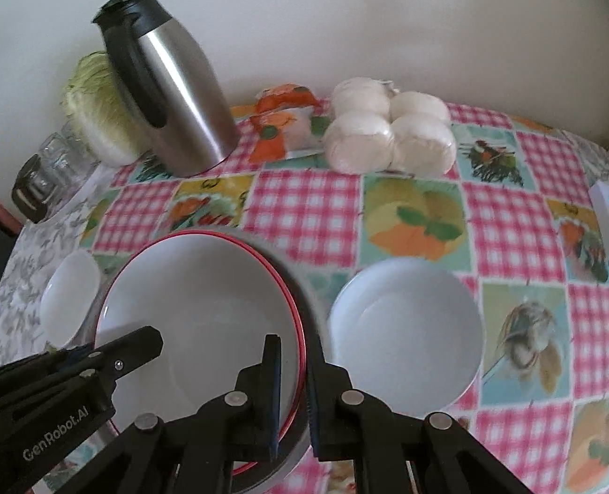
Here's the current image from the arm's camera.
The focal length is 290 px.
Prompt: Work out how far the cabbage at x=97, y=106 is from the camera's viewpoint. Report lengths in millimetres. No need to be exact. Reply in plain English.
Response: Roughly 297 mm.

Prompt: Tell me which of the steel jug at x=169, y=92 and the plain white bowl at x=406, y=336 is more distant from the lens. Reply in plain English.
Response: The more distant is the steel jug.

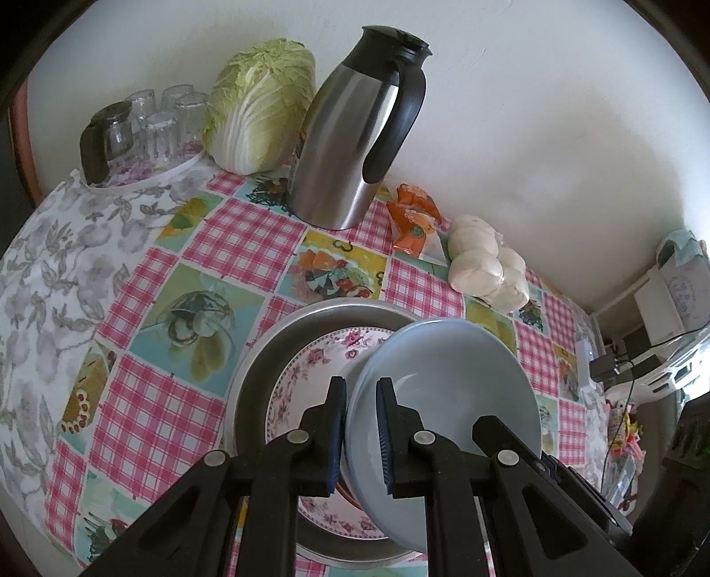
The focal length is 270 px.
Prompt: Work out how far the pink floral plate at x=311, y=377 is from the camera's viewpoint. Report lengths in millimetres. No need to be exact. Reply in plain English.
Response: Roughly 218 mm.

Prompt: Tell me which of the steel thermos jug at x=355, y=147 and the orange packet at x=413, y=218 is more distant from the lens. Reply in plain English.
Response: The more distant is the orange packet.

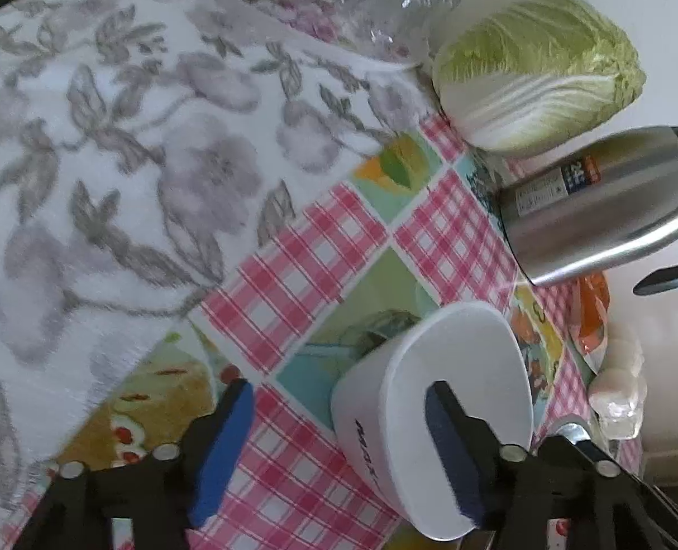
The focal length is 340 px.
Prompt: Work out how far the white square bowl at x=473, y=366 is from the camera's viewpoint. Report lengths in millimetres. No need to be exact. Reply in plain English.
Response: Roughly 182 mm.

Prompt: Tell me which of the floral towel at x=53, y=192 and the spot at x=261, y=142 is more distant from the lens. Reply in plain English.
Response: The more distant is the spot at x=261, y=142.

